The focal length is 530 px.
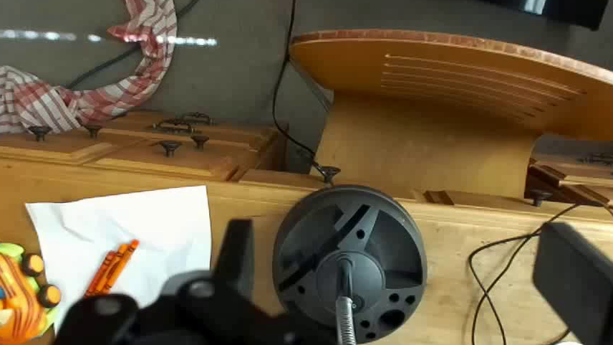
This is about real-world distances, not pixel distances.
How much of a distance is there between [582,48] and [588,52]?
16mm

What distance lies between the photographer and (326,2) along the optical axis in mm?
1294

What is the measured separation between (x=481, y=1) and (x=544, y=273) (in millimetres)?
1239

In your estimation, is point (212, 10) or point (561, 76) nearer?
point (561, 76)

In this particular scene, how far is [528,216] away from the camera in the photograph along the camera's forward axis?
0.590 meters

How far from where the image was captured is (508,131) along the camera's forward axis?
911 millimetres

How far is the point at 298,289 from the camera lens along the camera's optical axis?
0.535 m

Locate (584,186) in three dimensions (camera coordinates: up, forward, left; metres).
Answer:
(-0.024, 0.876, -0.457)

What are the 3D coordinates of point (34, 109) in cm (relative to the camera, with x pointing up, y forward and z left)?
(16.4, 135.7, 71.0)

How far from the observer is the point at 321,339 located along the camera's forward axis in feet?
0.299

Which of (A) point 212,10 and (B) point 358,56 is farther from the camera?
(A) point 212,10

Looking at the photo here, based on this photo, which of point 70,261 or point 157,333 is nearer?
point 157,333

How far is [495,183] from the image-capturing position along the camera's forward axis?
939 millimetres

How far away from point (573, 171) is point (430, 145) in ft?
1.020

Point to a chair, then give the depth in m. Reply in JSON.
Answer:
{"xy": [475, 80], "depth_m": 0.615}

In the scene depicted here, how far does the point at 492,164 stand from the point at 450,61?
0.428 m

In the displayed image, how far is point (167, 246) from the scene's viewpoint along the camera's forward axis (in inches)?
24.60

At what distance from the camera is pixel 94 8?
1.358 metres
